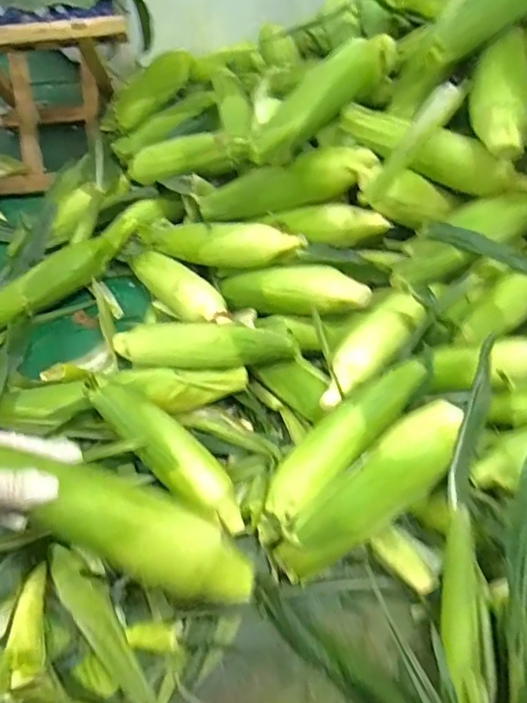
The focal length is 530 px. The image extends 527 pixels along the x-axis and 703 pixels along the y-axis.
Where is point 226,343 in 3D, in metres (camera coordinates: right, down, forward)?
(-0.042, -0.009, 0.602)

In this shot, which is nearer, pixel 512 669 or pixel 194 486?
pixel 512 669

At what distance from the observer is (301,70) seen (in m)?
0.674

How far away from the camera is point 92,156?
822 mm

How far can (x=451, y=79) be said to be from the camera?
24.44 inches

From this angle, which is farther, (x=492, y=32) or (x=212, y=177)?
(x=212, y=177)

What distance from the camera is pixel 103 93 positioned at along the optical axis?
2.961 feet

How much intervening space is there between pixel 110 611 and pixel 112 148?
64.0 centimetres

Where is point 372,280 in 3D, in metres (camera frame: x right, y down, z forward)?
(0.132, -0.085, 0.640)

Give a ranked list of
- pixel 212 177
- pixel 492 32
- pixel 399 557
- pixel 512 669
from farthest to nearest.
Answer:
1. pixel 212 177
2. pixel 492 32
3. pixel 399 557
4. pixel 512 669

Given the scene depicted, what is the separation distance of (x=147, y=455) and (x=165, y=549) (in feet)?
0.475

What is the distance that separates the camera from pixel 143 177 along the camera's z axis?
2.599ft

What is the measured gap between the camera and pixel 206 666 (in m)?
0.464

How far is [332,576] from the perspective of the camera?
50.5 cm

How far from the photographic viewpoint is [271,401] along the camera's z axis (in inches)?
24.40

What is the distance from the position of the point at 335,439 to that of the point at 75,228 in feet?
1.683

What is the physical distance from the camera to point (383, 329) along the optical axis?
1.914 feet

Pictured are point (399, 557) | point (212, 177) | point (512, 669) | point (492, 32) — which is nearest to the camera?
point (512, 669)

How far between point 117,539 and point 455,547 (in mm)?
285

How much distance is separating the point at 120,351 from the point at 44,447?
0.856 ft

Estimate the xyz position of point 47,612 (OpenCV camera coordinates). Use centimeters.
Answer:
(-20.0, 24.3, 49.2)

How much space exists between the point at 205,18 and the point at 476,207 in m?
0.875

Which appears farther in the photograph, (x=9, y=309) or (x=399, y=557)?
(x=9, y=309)
